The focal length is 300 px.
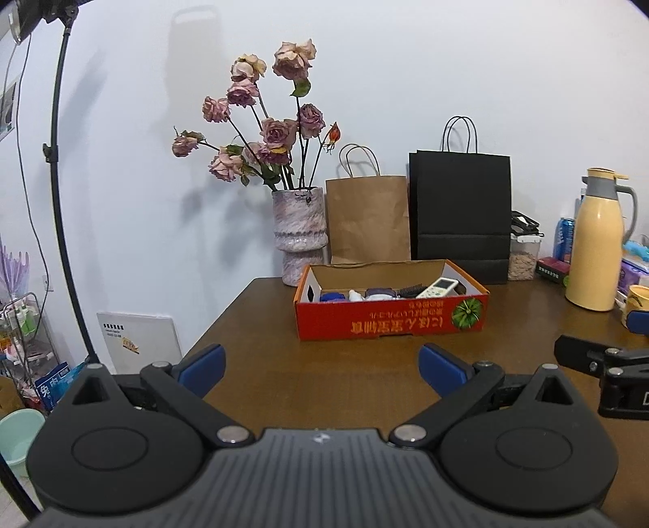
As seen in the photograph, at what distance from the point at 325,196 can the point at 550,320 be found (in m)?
0.617

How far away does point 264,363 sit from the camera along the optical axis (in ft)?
1.415

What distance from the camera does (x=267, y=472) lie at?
4.7cm

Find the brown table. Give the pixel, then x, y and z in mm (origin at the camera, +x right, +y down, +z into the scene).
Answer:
(324, 373), at (2, 142, 401)

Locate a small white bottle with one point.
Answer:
(355, 295)

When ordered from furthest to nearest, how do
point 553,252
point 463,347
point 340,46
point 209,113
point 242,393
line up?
point 553,252 → point 340,46 → point 209,113 → point 463,347 → point 242,393

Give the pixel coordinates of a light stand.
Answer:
(56, 202)

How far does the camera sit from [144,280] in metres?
0.927

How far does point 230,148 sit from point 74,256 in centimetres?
89.6

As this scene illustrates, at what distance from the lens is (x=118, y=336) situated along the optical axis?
1.004 m

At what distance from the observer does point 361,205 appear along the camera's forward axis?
731 millimetres

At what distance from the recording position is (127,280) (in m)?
0.936

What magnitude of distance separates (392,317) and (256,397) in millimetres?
242

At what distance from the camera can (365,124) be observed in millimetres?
723

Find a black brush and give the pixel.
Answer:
(407, 291)

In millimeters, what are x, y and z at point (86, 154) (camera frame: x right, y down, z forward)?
(-886, -437, 810)

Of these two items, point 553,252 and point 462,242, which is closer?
point 462,242

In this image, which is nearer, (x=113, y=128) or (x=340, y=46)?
(x=340, y=46)

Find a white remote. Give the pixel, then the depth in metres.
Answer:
(440, 287), 0.569 metres

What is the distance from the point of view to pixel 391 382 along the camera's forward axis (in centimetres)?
37.2

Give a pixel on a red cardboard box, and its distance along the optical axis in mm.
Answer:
(389,321), 472 mm

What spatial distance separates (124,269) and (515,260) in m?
1.246

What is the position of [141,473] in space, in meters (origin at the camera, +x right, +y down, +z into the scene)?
(-0.034, 0.038, 0.040)
